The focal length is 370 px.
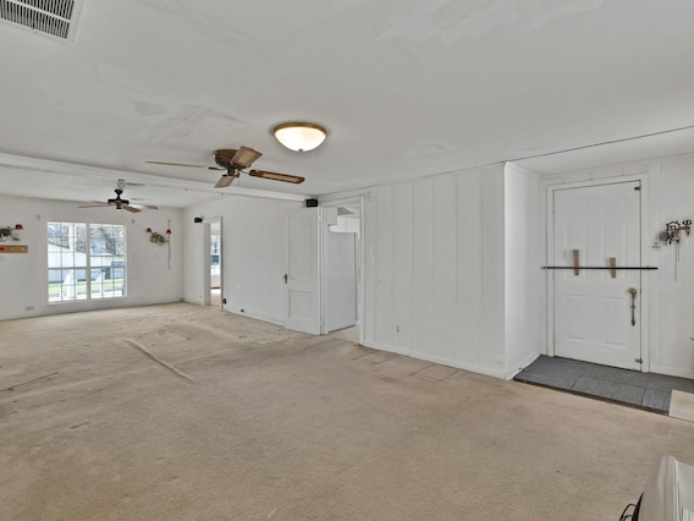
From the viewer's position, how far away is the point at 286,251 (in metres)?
6.91

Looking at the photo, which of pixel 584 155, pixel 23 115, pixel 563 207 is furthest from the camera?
pixel 563 207

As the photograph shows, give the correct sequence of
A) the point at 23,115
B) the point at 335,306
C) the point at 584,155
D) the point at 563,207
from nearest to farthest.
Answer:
the point at 23,115 → the point at 584,155 → the point at 563,207 → the point at 335,306

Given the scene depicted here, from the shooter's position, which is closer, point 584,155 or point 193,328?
point 584,155

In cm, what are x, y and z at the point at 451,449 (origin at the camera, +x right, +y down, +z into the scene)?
(76, 137, 268)

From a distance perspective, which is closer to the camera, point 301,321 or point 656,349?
point 656,349

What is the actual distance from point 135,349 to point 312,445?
3.87 metres

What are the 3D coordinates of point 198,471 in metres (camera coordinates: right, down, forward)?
(-0.98, 1.39, 2.43)

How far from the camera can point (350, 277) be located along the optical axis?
683cm

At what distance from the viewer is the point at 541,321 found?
5.03 meters

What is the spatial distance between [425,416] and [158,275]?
28.7 feet

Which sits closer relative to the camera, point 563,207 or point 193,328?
point 563,207

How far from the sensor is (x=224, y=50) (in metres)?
1.87

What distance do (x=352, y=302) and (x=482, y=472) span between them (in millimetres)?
4645

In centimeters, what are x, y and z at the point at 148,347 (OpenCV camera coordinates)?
(-294, 129, 545)

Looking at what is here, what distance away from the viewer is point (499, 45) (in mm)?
1836

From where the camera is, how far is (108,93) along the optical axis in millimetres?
2359

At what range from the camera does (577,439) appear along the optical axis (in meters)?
2.80

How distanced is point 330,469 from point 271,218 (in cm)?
553

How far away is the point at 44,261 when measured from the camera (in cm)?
805

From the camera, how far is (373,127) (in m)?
3.01

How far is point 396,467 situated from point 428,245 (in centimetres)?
292

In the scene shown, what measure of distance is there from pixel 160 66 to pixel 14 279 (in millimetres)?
8256
